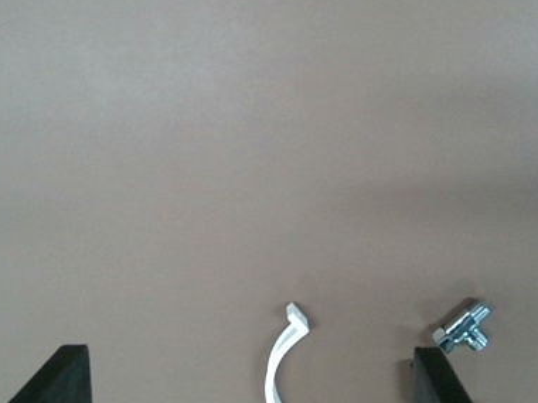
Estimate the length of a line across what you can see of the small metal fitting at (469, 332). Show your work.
Physical span ≈ 4.4 cm
Edges: (450, 313), (484, 347)
Span in pixels = sqrt((484 - 450)^2 + (347 - 313)^2) = 48 px
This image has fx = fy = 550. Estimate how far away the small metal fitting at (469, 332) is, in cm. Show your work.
Depth = focal length * physical span / span in pixels = 550 * 4.4 / 48 = 50.4 cm
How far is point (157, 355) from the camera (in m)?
0.568
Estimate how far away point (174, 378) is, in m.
0.571
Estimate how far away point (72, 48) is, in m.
0.520
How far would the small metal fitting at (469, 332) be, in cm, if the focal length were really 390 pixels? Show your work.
Depth = focal length * physical span / span in pixels = 390 * 4.4 / 48 = 35.8 cm
